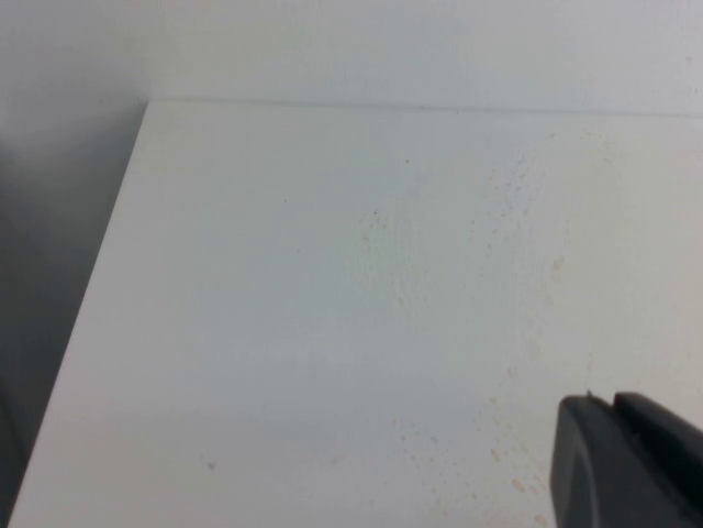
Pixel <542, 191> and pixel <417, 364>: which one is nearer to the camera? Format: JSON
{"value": "pixel <417, 364>"}
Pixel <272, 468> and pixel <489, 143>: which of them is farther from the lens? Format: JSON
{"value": "pixel <489, 143>"}
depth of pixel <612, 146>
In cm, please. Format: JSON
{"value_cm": 59.6}
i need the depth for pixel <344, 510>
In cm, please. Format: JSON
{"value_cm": 34.9}
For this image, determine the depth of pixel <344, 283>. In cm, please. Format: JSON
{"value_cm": 45.8}
